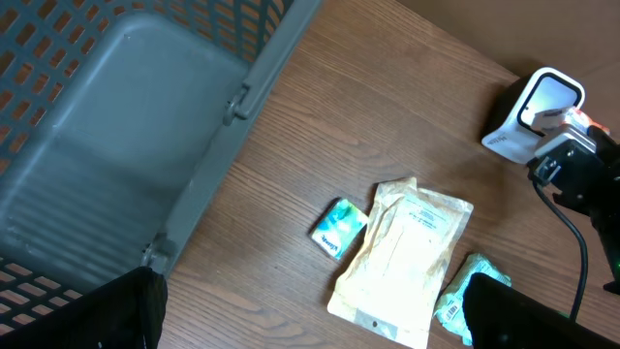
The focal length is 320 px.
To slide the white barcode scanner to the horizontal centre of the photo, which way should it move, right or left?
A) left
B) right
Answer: A
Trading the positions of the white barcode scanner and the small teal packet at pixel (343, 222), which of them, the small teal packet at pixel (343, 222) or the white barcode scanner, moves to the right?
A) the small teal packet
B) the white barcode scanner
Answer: A
